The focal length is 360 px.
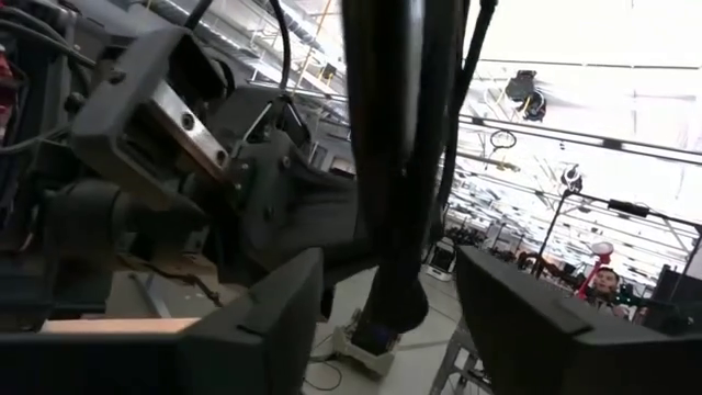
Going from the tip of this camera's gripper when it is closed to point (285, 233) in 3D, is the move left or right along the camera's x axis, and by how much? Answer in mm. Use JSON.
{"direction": "left", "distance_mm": 40}

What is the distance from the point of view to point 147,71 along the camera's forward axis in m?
0.108

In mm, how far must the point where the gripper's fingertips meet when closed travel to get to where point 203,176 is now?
84

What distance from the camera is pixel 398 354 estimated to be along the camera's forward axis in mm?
3050

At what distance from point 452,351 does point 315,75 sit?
372.1 cm

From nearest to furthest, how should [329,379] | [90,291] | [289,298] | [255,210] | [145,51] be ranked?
[289,298]
[145,51]
[255,210]
[90,291]
[329,379]

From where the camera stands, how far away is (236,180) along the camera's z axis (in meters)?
0.150

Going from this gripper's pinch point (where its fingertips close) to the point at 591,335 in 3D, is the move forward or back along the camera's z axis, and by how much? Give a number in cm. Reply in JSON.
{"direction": "back", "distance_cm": 5.2}

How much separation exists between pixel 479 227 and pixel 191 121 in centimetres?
467.5

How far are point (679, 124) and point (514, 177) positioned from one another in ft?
5.360

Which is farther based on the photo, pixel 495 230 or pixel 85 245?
pixel 495 230

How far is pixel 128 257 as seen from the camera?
0.177 m

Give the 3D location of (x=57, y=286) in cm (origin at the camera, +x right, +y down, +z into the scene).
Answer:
(-16.4, 4.9, 19.5)

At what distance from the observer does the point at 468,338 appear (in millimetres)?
2568

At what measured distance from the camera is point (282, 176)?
161 millimetres

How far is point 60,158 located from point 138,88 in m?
0.158

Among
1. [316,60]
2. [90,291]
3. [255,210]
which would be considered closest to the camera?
[255,210]

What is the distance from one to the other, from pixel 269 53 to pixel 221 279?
514.4 centimetres

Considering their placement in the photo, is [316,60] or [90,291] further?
[316,60]

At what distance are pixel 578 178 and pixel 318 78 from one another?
3.477 m

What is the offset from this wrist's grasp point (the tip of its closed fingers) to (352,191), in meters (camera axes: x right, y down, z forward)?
(-0.011, -0.022, 0.053)

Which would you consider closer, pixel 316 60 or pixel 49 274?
pixel 49 274

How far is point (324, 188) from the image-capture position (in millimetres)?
164

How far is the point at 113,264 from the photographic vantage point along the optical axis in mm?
193

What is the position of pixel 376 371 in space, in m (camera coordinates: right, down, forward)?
(0.173, 1.252, 2.569)

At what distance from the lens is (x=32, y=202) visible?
0.687 ft

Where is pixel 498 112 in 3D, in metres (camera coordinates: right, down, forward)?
(1.771, -1.052, 4.305)
